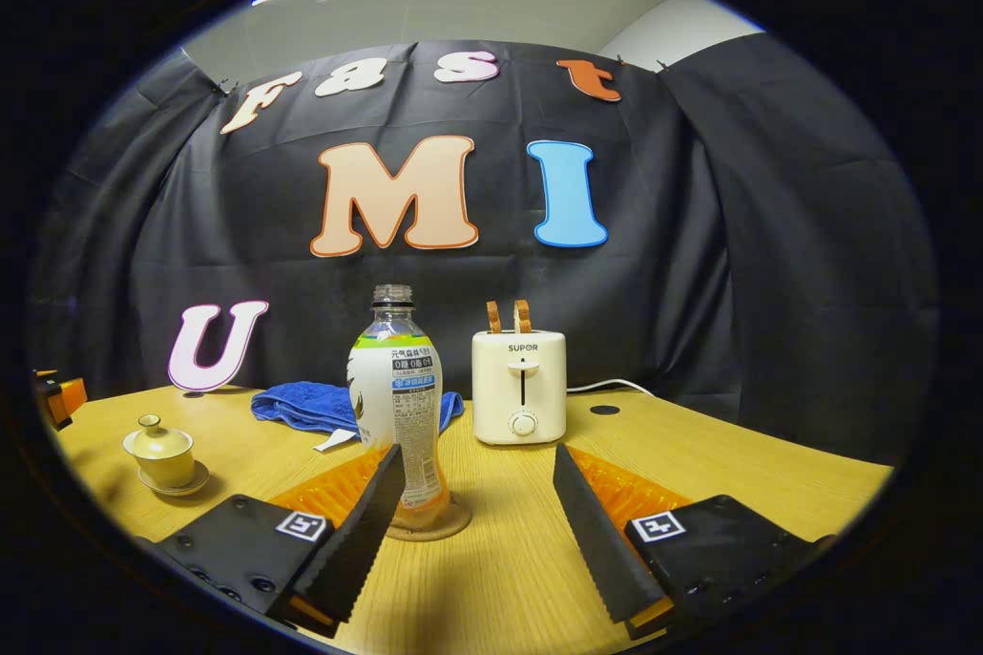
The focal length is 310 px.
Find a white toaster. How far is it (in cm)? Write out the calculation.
Location: (516, 357)
Edge pixels: (472, 387), (566, 387)
Apparent size = 566 - 472 = 94 px
Physical size ~ 12.7 cm
Distance = focal length * physical size / apparent size = 310 * 12.7 / 94 = 41.9 cm
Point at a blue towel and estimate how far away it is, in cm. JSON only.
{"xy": [313, 405], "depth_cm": 49.7}
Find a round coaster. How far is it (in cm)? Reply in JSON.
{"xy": [452, 519], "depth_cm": 21.2}
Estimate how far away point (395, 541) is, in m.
0.185
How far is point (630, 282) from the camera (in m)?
0.706
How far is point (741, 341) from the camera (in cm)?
65.3
